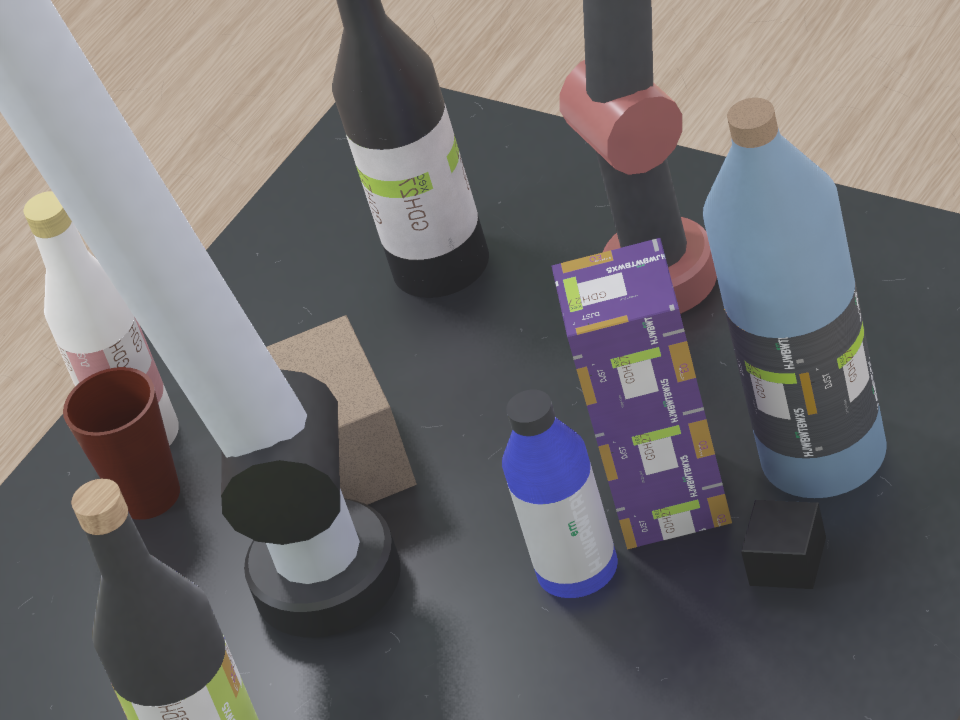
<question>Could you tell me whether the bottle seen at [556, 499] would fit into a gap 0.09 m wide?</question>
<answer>yes</answer>
